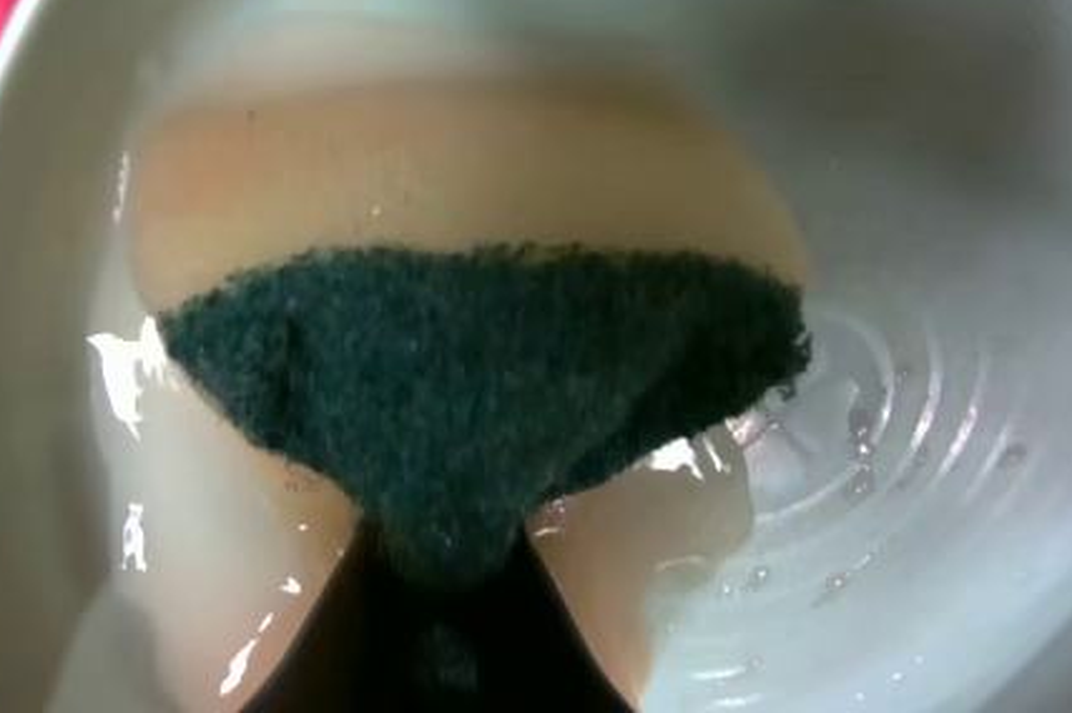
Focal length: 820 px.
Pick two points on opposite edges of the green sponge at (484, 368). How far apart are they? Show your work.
Physical span ≈ 3.2 cm
Endpoints: (484, 247), (484, 576)
Apparent span = 576 − 247 = 329 px
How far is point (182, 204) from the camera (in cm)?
8.1
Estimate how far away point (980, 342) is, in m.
0.105
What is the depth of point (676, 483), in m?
0.107
